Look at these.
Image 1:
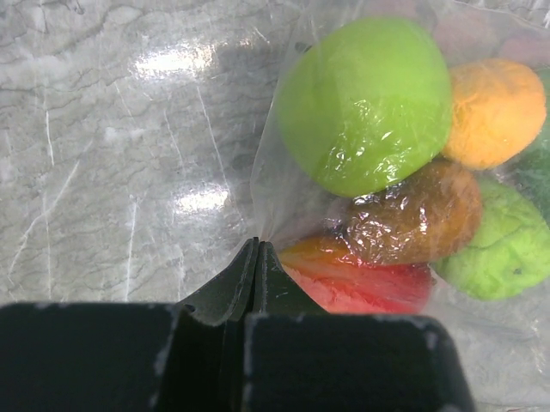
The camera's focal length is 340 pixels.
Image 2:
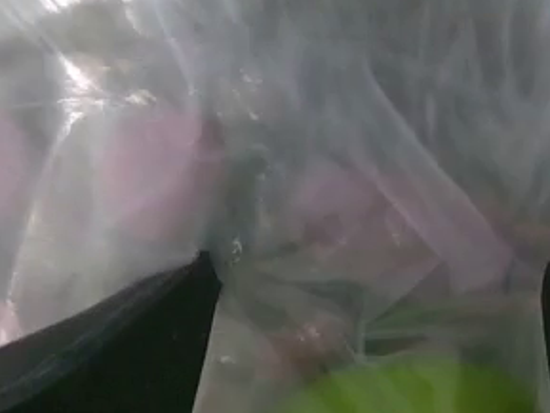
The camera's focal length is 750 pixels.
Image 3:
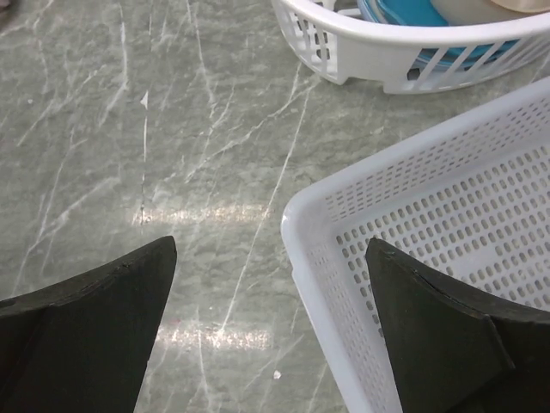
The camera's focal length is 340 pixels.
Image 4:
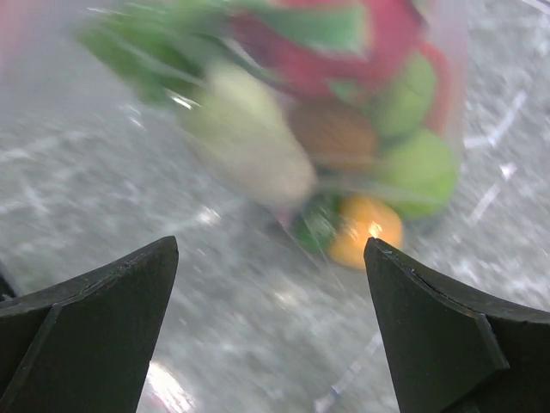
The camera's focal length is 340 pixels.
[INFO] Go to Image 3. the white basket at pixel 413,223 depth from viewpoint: 38cm.
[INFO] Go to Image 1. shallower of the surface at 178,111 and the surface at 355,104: The surface at 355,104.
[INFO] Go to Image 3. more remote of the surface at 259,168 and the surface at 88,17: The surface at 88,17.
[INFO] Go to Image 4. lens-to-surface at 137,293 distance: 11cm.
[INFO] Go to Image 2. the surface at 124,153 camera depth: 15cm.
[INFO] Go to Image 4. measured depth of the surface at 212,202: 32cm.
